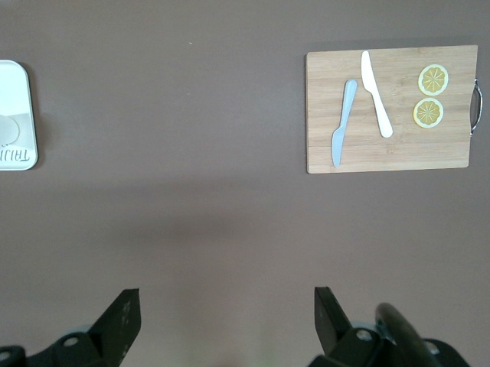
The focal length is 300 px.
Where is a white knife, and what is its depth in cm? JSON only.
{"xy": [366, 69], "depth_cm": 57.6}
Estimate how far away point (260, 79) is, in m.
0.592
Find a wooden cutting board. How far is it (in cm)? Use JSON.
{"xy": [414, 147], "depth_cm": 59.8}
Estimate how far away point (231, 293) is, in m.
0.660
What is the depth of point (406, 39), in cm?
57.6
